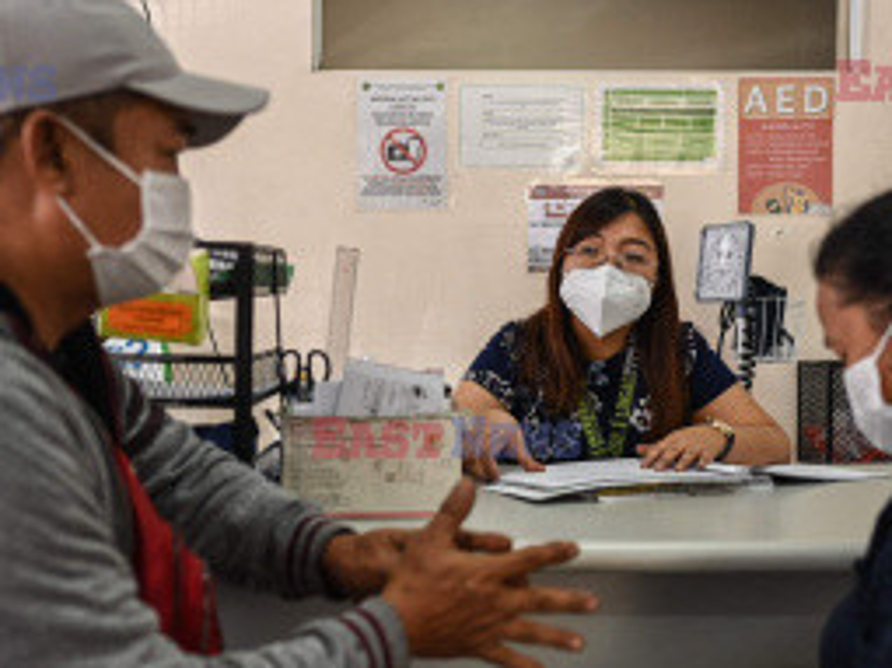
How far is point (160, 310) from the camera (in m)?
1.530
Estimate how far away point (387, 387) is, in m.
1.480
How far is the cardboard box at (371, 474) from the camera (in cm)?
147.7
